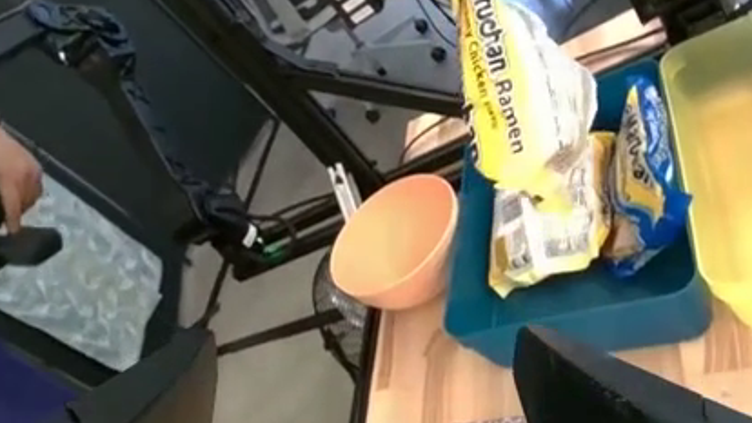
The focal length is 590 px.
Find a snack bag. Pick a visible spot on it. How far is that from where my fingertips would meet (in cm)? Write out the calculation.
Where the fingertips would meet: pixel (379, 359), depth ≈ 10.9 cm
Snack bag: pixel (649, 200), depth ≈ 41.9 cm
Forward = object depth - fingertip depth = 41.9 - 10.9 = 31.0 cm
Right of the fingertips ≈ 22.3 cm
Down from the fingertips ≈ -6.0 cm
Distance = √(forward² + right² + down²) = √(31.0² + 22.3² + (-6.0)²) = 38.7 cm
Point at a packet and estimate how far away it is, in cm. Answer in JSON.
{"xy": [529, 88], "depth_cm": 27.4}
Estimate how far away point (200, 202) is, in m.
0.77
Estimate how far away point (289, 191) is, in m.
3.02
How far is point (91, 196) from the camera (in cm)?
285.9
